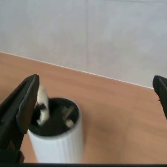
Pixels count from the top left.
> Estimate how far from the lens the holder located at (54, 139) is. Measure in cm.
37.2
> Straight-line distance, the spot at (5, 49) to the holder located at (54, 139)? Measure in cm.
99.8
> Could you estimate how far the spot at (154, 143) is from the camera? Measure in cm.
58.5
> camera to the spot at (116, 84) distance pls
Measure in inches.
34.8
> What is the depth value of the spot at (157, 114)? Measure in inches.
27.8
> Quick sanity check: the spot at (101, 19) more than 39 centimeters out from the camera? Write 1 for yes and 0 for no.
1
